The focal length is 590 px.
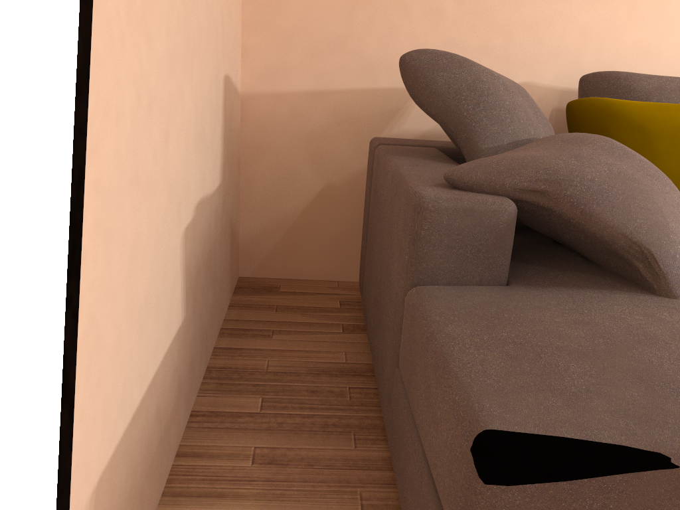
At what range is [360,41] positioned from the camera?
2.64 metres

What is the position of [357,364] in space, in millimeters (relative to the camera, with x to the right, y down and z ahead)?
(65, 404, 2163)

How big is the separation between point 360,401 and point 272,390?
0.29 metres

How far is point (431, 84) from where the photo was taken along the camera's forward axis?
1.90 metres

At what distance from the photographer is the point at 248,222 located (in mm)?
2881

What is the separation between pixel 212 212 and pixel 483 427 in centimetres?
141

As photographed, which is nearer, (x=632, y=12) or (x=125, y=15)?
(x=125, y=15)

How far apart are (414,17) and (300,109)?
650mm

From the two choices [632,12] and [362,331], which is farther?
[632,12]

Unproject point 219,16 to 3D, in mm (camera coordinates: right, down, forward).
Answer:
(-409, -811, 2000)

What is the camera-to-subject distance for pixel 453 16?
263cm

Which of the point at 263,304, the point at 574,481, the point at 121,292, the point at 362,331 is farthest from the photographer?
the point at 263,304

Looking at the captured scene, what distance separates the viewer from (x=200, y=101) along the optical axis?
5.67 feet

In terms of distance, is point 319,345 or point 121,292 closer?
point 121,292

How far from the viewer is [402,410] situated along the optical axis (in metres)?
1.42

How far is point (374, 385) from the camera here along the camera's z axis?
2029 millimetres

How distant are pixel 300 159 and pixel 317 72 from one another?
403 millimetres

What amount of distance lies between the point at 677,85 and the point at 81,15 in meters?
2.36

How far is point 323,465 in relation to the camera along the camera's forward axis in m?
1.61

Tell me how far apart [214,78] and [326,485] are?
131 centimetres

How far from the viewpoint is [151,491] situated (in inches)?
53.5

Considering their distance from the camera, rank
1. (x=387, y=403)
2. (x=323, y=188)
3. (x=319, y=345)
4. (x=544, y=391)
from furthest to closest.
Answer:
(x=323, y=188) → (x=319, y=345) → (x=387, y=403) → (x=544, y=391)

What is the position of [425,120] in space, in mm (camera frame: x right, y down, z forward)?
(400, -631, 2764)
